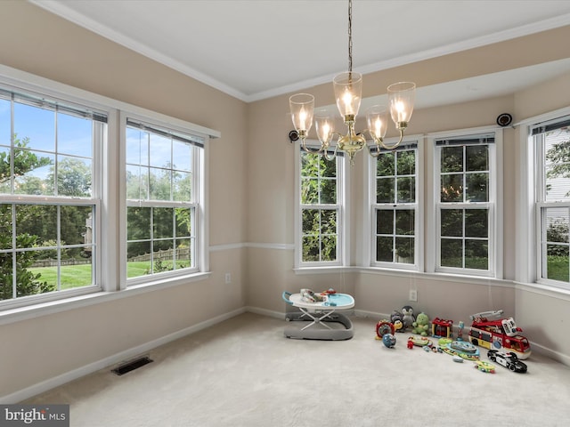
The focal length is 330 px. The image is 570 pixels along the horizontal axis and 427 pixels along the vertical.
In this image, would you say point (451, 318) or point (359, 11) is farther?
point (451, 318)

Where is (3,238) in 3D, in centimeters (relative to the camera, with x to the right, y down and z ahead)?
(-186, 17, 218)

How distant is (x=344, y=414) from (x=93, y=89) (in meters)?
2.94

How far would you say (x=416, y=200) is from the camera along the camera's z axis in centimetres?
379

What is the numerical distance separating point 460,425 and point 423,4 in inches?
109

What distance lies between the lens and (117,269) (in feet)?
9.14

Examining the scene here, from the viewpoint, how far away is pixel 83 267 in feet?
8.58

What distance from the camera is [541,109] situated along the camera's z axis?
3.00 m

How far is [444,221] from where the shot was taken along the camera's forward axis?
12.2 feet

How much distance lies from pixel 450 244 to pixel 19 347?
3938 mm

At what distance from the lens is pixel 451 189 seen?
3.67 metres

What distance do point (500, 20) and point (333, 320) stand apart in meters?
3.17

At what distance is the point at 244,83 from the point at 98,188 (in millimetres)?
1965

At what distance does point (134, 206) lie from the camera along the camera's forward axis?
2.96m

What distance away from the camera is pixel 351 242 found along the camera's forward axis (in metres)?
4.10

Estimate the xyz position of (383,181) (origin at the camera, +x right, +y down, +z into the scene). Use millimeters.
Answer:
(1200, -396, 4027)

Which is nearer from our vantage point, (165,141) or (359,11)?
(359,11)

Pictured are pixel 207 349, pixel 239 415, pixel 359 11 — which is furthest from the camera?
pixel 207 349

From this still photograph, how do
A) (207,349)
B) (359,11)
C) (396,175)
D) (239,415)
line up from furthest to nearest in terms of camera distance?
(396,175) > (207,349) > (359,11) > (239,415)

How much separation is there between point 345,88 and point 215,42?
162 centimetres

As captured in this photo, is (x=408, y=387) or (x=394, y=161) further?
(x=394, y=161)

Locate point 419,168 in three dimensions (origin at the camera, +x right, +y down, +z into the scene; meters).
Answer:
(1.52, -0.51, 3.75)

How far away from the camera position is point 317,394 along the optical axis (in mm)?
2275
